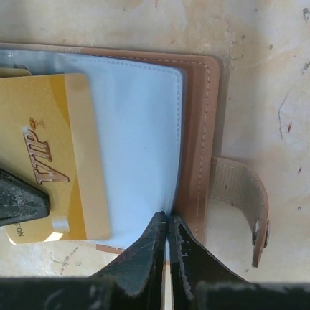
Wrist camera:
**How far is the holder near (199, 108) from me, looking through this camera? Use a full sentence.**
The z-distance from the camera to the holder near (199, 108) is 12.8 cm.

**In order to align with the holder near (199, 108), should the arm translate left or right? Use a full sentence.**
The lateral correction needed for the holder near (199, 108) is to the right.

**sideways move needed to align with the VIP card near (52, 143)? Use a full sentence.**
Seen from the wrist camera, the VIP card near (52, 143) is offset from the fingertips by 5.3 cm left.

